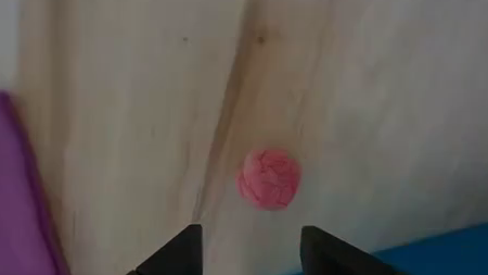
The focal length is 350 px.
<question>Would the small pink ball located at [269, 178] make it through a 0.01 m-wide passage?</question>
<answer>no</answer>
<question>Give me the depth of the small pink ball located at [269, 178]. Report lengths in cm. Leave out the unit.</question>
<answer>15.8</answer>
